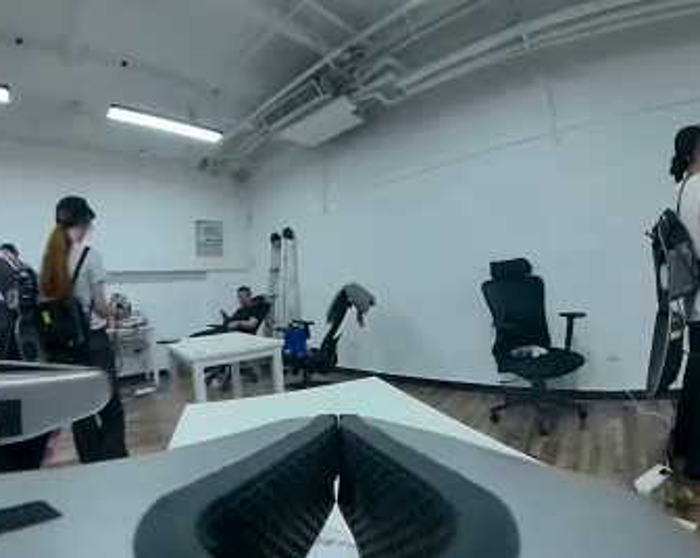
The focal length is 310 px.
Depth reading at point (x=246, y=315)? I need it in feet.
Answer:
12.2 ft
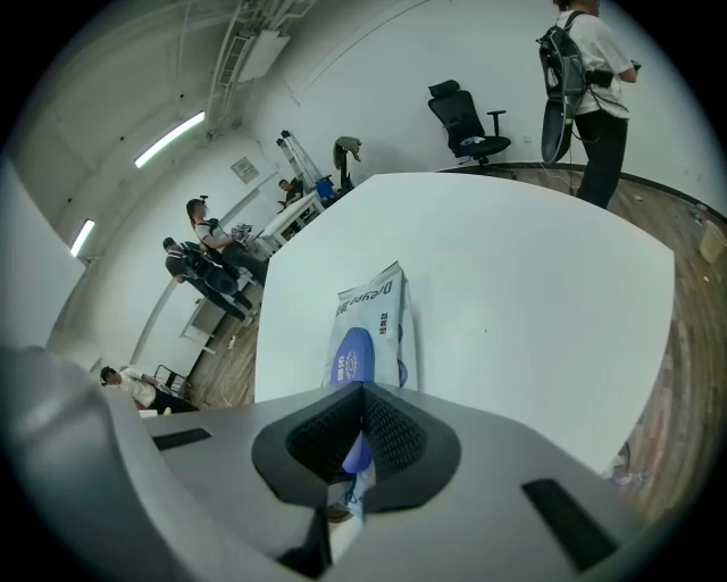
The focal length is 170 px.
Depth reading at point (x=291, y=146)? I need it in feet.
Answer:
8.2 ft
